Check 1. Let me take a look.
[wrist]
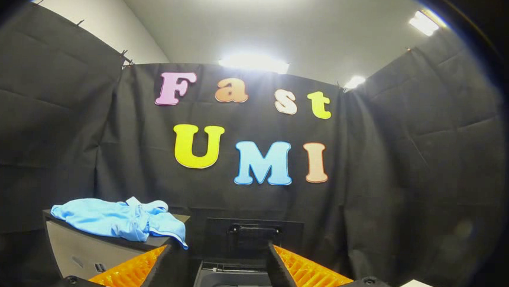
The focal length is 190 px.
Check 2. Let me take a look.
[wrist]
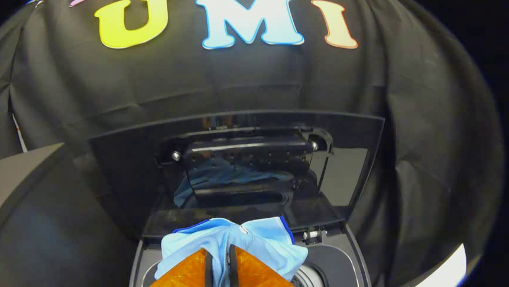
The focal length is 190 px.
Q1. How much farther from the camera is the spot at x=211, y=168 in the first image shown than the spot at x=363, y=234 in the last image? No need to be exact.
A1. 384 mm

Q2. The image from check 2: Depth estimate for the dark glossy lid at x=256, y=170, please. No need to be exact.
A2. Roughly 201 mm

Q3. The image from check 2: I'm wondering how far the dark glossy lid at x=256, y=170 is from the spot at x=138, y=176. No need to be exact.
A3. Roughly 134 mm

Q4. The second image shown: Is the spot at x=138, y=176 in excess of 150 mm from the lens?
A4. Yep

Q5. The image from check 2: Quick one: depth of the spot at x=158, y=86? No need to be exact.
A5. Roughly 591 mm

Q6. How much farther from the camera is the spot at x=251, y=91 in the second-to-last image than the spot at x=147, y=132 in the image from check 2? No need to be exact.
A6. 1153 mm

